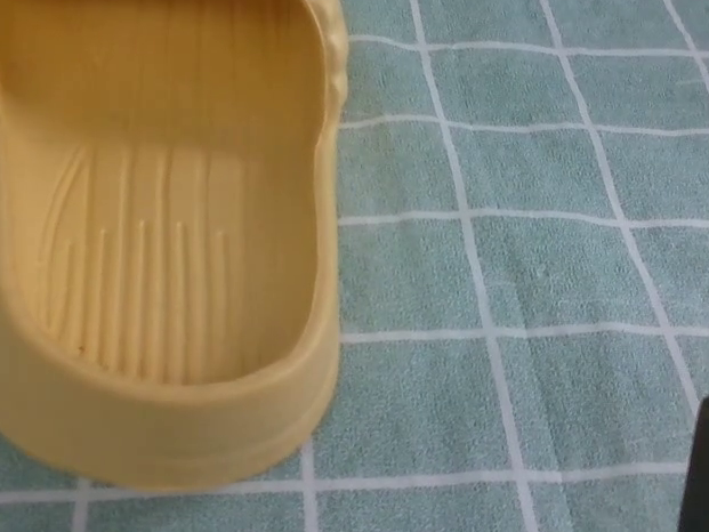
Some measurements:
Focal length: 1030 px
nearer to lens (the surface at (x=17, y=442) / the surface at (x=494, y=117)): surface at (x=17, y=442)
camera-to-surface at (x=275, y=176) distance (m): 0.271
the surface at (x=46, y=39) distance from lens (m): 0.288
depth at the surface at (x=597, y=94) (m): 0.331
